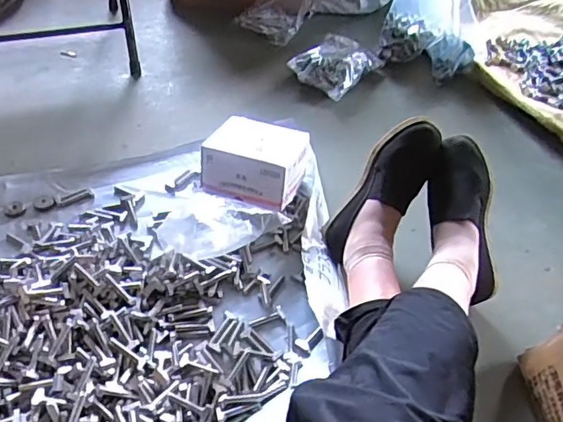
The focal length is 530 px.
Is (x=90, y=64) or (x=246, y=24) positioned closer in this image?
(x=90, y=64)

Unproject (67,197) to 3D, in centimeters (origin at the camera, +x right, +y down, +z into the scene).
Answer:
(-36.0, -2.3, 87.5)

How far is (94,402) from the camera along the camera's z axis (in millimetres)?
614

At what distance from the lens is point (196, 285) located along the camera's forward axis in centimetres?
74.9

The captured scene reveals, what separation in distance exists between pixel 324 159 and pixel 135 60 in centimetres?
46.8

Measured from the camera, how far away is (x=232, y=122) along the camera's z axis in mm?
900

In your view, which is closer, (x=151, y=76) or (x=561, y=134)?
(x=561, y=134)

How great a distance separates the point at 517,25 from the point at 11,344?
1376mm

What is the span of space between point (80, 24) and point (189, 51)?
0.902 feet

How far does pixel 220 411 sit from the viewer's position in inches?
25.24

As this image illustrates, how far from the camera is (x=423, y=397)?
451 millimetres

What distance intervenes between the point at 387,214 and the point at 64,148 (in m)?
0.599

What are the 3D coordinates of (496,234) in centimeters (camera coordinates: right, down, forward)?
(38.5, 4.1, 95.0)

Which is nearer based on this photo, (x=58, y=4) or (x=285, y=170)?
(x=285, y=170)

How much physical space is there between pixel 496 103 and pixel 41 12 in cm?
106.9

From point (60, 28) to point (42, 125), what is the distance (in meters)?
0.363

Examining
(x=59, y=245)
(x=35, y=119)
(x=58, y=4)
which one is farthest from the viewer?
(x=58, y=4)

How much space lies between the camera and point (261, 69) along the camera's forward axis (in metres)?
1.198

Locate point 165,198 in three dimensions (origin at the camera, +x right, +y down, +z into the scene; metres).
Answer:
(-0.199, -0.021, 0.899)

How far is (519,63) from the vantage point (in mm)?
1256

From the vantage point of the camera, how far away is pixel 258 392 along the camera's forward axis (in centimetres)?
65.3

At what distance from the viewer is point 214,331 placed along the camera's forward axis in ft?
2.386

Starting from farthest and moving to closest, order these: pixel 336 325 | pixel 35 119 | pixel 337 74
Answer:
pixel 337 74 → pixel 35 119 → pixel 336 325
